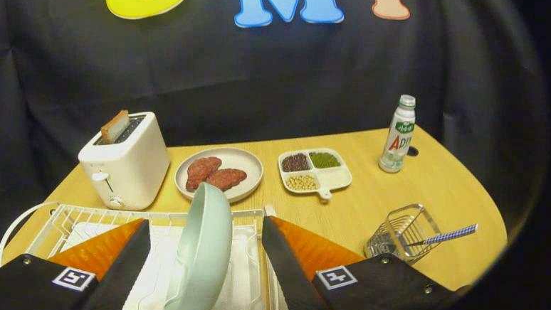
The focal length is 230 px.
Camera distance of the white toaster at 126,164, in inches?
Depth: 13.6 in.
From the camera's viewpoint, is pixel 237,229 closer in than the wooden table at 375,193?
Yes
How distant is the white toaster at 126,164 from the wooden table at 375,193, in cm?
About 49.1 cm apart.
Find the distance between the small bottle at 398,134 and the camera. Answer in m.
Its depth is about 0.460 m.
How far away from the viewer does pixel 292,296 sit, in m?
I'd estimate 0.087 m.
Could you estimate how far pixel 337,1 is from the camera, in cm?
Close to 57.7 cm.
